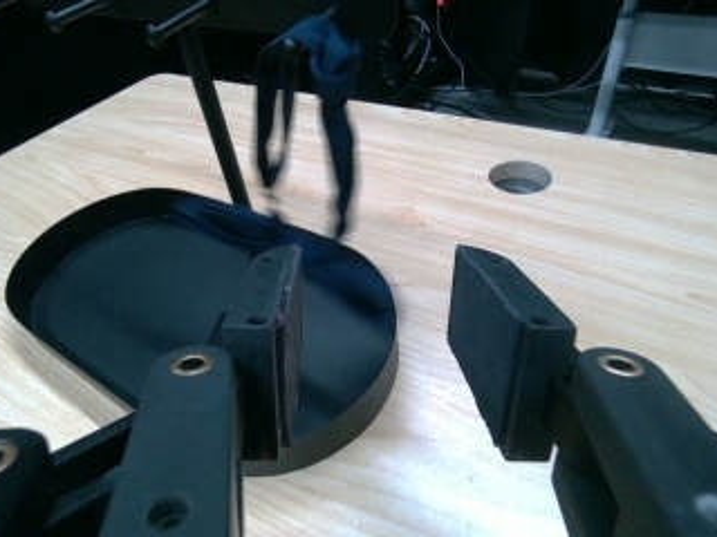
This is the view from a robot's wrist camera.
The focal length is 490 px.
Say the depth of pixel (646, 119). (in inches)
65.1

In this picture, how far from the camera is pixel (455, 86)? (in inches)
75.2

Pixel (469, 345) is less than 2 inches from camera, true? Yes or no?
no

Of pixel (507, 233) and pixel (624, 148), which sits deeper in the scene?
pixel (624, 148)

